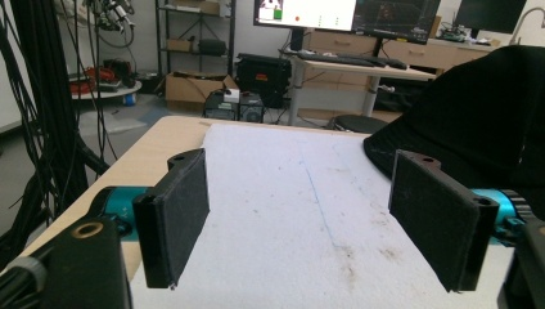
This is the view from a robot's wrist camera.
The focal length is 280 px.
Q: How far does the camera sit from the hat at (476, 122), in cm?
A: around 32.4 cm
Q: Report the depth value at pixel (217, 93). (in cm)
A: around 175.2 cm
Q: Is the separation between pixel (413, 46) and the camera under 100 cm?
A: no
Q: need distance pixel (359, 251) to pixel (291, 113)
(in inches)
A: around 70.0 in
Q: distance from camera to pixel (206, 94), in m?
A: around 2.446 m
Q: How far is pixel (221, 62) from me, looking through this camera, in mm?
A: around 3015 mm
